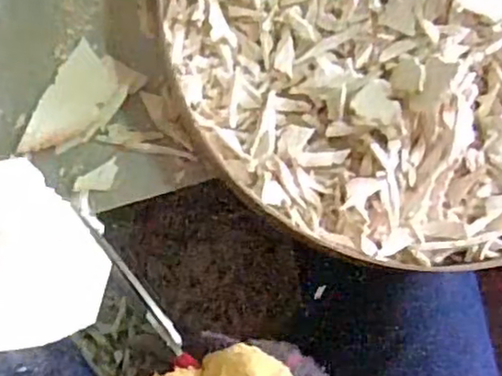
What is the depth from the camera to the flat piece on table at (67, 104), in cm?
38.5
